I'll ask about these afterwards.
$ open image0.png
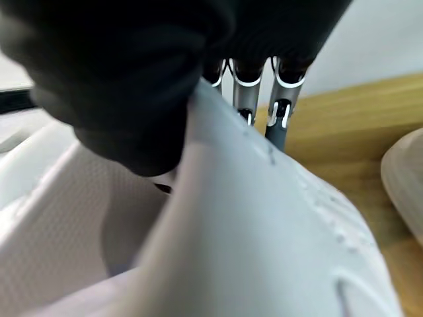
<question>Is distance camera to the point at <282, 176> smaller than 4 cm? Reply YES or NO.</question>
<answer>NO.</answer>
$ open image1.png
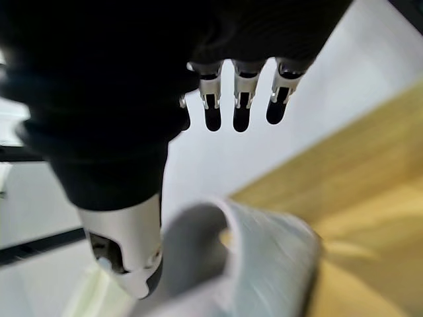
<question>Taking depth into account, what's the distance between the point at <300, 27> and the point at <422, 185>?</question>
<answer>The distance is about 21.0 cm.</answer>
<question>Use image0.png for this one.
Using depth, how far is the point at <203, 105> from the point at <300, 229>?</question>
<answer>Estimated: 5.1 cm.</answer>
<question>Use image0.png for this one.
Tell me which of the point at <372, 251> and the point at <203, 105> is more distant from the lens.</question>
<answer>It would be the point at <372, 251>.</answer>
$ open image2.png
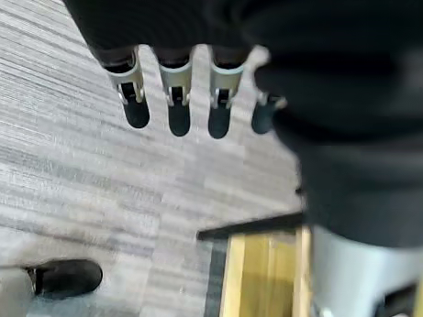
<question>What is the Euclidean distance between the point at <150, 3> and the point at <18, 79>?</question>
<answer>It's about 63.5 cm.</answer>
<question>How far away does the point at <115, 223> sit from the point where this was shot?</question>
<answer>The camera is 56.3 cm from the point at <115, 223>.</answer>
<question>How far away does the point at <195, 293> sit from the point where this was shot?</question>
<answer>I'd say 58.1 cm.</answer>
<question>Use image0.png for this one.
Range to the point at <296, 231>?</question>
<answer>Close to 6.5 cm.</answer>
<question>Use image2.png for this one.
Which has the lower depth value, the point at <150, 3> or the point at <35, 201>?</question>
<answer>It looks like the point at <150, 3> is nearer.</answer>
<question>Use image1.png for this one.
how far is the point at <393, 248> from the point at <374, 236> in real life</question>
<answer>roughly 2.5 cm</answer>
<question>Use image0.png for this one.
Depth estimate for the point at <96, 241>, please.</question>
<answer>8.9 cm or so.</answer>
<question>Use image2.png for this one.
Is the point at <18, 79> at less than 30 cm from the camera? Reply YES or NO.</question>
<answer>NO.</answer>
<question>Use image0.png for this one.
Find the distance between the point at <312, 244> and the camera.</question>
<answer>I'd say 6.5 cm.</answer>
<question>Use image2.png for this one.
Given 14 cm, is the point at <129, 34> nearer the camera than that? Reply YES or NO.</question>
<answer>YES.</answer>
